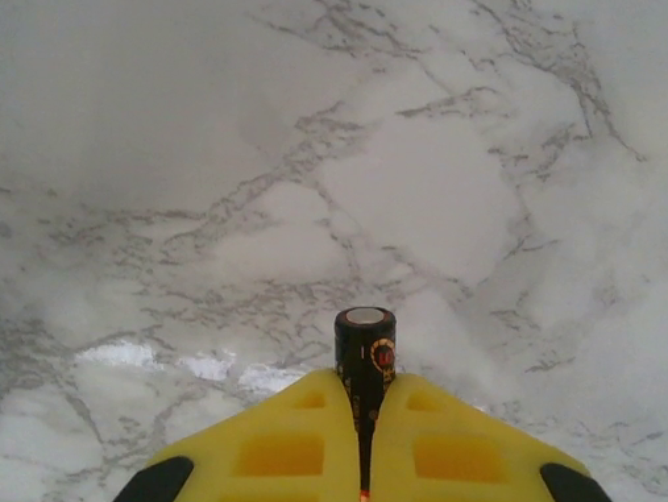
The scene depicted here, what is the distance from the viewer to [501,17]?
0.448 feet

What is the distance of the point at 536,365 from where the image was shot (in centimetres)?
16.1

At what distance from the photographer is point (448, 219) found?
0.15 m

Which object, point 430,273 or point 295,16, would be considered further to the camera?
point 430,273

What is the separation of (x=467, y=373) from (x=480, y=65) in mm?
90

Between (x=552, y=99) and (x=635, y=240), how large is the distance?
0.177 ft

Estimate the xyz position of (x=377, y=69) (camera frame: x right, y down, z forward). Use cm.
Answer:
(1.1, -4.8, 13.4)

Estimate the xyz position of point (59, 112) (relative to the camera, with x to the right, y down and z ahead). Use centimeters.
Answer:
(-6.4, -3.3, 12.3)

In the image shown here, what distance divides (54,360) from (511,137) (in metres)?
0.14

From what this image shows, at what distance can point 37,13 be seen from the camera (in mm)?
119

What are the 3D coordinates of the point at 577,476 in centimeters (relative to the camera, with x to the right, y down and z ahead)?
(2.9, 2.7, 6.0)

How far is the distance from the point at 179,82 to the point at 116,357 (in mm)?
72

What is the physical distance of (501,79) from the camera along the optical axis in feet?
0.46

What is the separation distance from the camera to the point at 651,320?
165 mm

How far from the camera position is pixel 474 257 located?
14.9 centimetres

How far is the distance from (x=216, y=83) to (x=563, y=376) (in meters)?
0.14

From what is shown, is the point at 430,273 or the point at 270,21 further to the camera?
the point at 430,273

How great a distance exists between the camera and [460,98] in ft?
0.46

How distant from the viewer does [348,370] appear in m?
0.09

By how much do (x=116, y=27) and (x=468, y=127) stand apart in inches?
3.62
